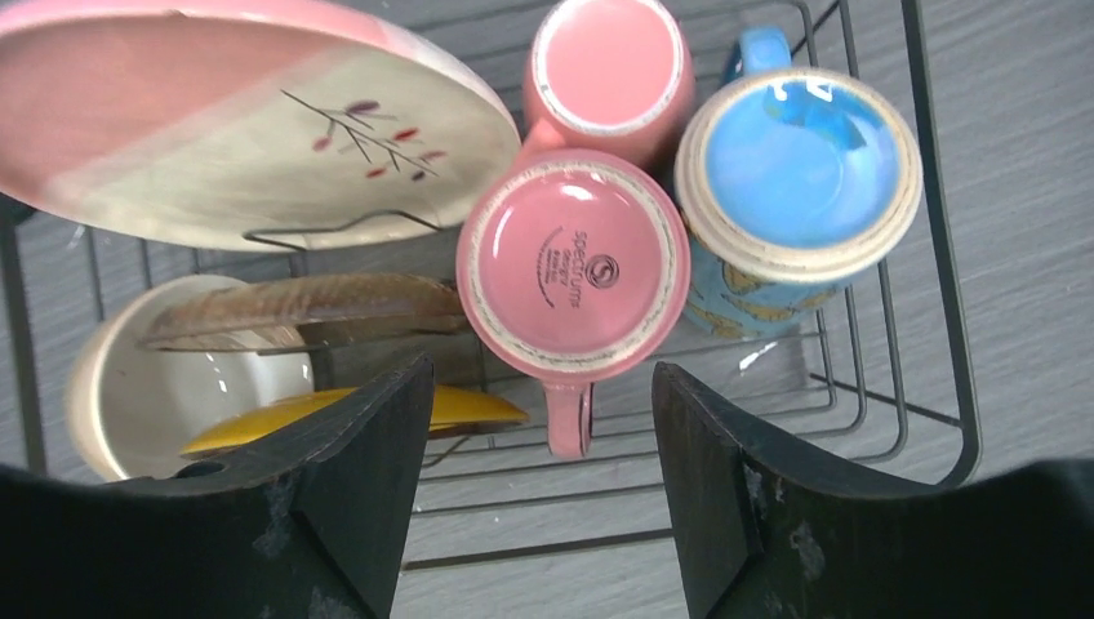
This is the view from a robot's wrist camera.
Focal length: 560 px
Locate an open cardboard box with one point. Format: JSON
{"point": null}
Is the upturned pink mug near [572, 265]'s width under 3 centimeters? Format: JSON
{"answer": false}
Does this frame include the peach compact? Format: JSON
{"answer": false}
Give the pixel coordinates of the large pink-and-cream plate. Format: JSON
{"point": [247, 130]}
